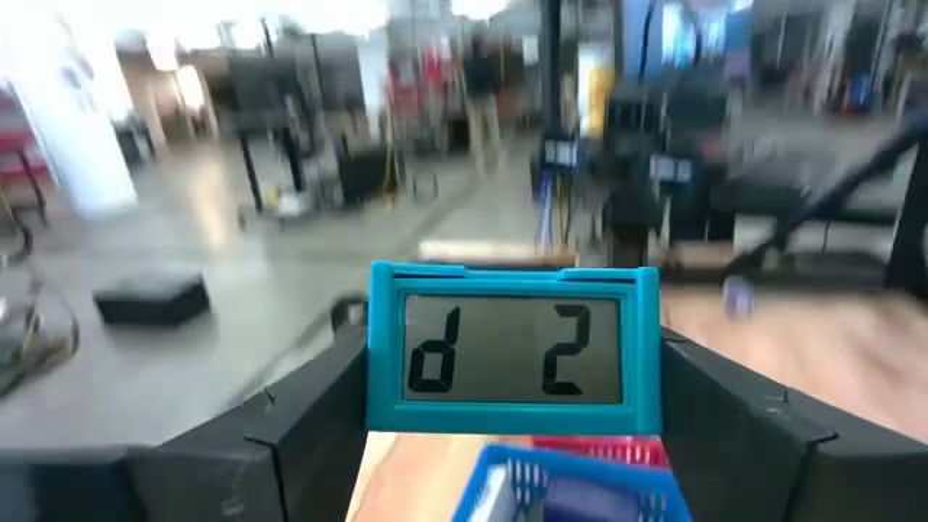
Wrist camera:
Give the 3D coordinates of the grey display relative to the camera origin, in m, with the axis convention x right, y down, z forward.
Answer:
(0.005, 0.017, 0.095)
